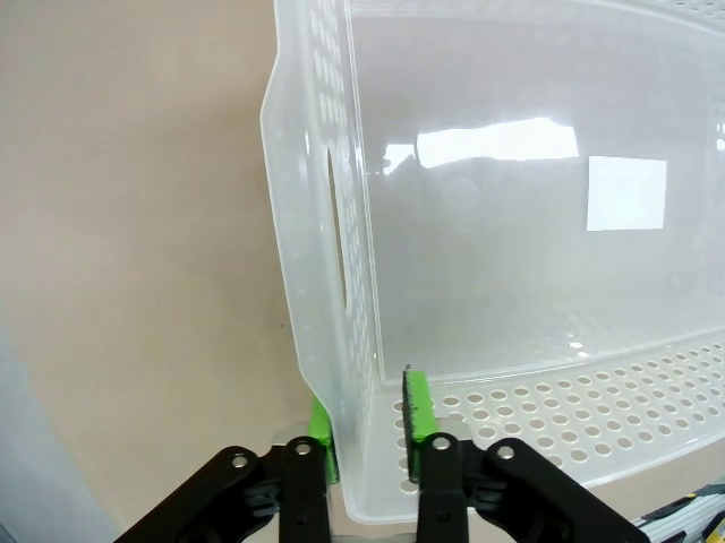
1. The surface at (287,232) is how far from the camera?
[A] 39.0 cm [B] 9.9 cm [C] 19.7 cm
[B]
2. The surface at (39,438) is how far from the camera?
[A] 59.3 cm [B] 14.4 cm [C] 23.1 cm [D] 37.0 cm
[C]
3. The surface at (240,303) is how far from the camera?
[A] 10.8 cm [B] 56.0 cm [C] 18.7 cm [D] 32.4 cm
[C]
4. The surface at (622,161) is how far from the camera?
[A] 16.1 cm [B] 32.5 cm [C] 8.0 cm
[A]
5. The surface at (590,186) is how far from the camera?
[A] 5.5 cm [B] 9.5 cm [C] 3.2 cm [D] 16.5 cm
[D]
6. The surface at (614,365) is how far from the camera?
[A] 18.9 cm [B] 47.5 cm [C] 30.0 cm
[A]
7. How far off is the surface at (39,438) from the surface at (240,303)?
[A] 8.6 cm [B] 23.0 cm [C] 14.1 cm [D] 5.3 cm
[B]
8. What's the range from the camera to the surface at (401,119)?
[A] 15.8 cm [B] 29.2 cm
[A]
